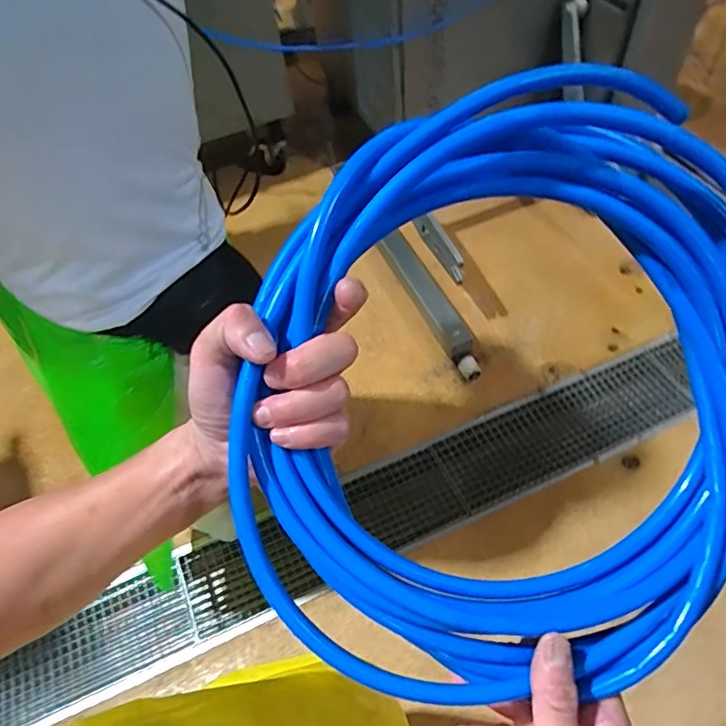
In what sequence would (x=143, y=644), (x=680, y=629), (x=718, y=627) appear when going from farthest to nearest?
(x=143, y=644), (x=718, y=627), (x=680, y=629)

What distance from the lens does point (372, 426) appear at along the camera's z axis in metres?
1.75

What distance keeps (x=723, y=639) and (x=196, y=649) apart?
133.7cm

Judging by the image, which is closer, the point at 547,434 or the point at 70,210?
the point at 70,210

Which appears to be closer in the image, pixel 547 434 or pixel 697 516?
pixel 697 516

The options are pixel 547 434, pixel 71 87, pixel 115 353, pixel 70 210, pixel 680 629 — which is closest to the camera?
pixel 680 629

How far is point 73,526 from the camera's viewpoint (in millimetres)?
352

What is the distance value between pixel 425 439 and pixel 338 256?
4.804 feet

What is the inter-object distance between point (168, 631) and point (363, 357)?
1023 mm

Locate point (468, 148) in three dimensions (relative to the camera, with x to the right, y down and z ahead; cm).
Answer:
(5.9, -11.9, 31.0)

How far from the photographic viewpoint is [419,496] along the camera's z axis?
161.5 cm

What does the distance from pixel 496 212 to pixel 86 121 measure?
199.2 centimetres

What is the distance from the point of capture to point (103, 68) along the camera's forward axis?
2.085 ft

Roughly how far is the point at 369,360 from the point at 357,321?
159 mm

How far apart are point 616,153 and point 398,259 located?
172.6 centimetres

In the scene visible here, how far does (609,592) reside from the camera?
0.33 metres

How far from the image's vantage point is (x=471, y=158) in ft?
1.04

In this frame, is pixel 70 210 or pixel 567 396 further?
pixel 567 396

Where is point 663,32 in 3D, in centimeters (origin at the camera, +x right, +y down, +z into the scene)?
(98.4, -107.3, 181.7)

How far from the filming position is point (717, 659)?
4.027 ft

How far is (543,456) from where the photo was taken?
1.67m

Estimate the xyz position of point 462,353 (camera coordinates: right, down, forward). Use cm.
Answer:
(33.9, -2.6, 182.8)

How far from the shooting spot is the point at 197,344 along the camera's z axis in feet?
1.04
